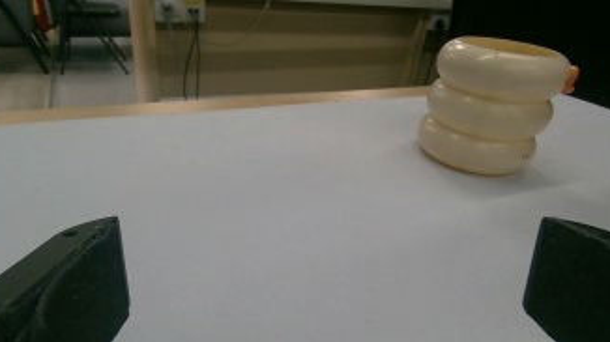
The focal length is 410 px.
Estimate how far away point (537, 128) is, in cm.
33.2
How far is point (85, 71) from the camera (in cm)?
294.2
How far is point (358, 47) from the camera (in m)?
1.726
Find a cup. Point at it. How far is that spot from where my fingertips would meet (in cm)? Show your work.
Where the fingertips would meet: at (318, 231), depth ≈ 11.2 cm
Cup: at (504, 75), depth ≈ 30.7 cm
Forward = object depth - fingertip depth = 30.7 - 11.2 = 19.5 cm
Right of the fingertips ≈ 15.9 cm
Down from the fingertips ≈ -11.6 cm
Total distance = √(forward² + right² + down²) = √(19.5² + 15.9² + (-11.6)²) = 27.7 cm
